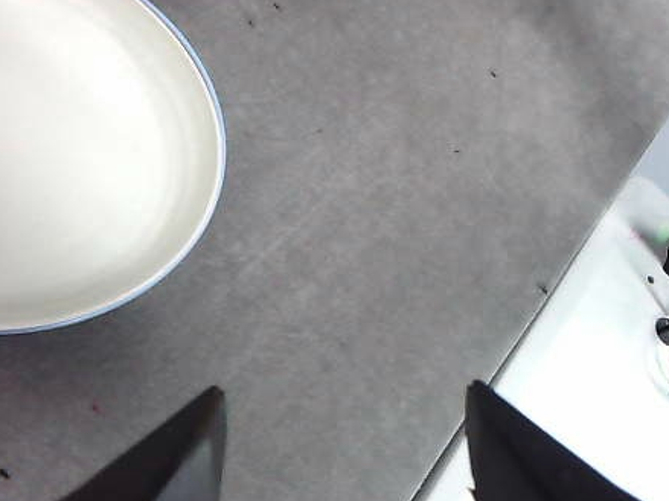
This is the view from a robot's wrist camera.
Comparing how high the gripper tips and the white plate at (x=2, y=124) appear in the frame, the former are lower.
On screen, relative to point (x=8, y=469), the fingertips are higher.
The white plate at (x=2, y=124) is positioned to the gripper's left.
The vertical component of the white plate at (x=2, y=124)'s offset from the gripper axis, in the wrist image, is 0.3 inches up.
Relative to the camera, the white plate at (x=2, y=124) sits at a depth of 12.5 inches.
